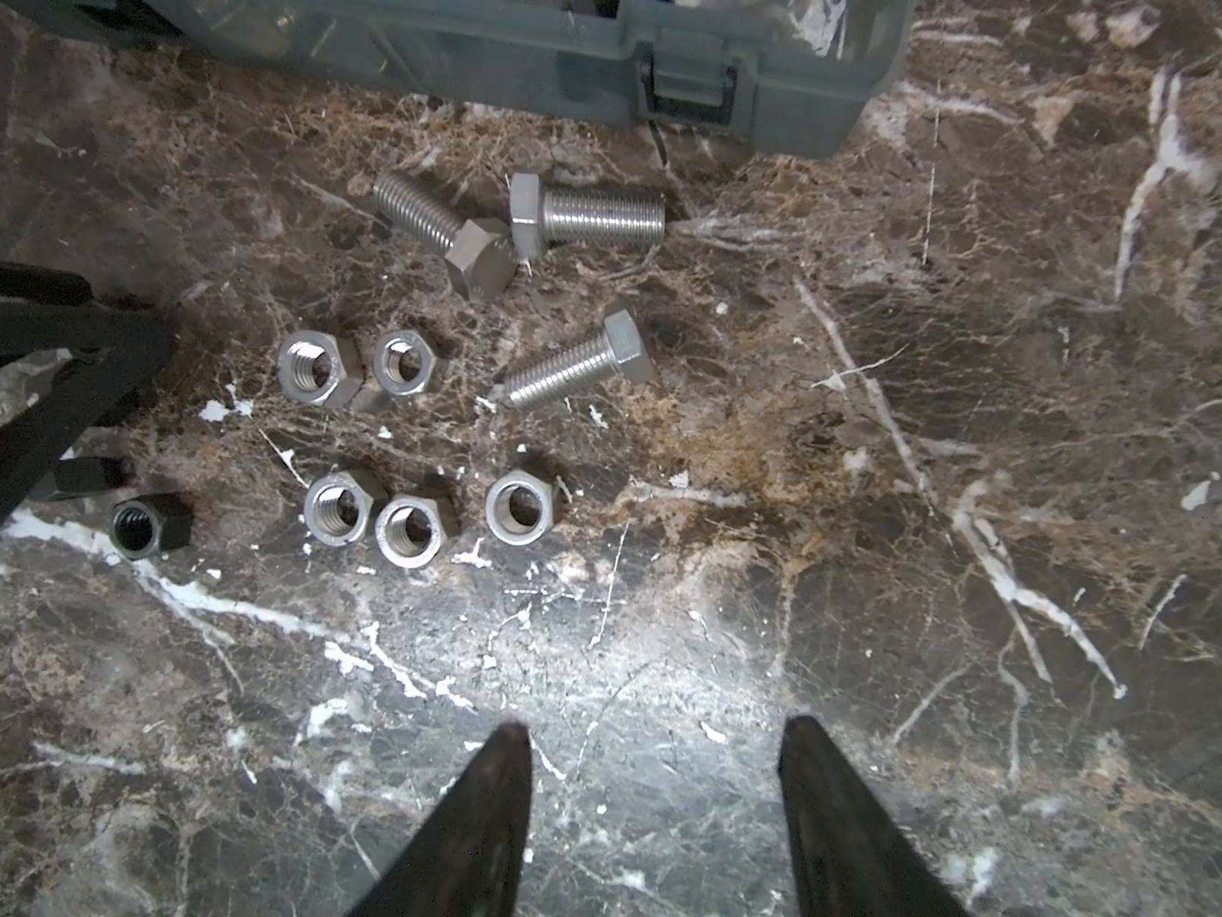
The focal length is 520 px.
Question: With col = 1 - int(2 * x / width), which index would the silver nut @ 345,501 get, column 0 or column 1?
Answer: column 1

Question: To push the silver nut @ 345,501 toward the black nut @ 151,520, which side of the silver nut @ 345,501 does my hand go on, right or left, from the camera's view?
Answer: right

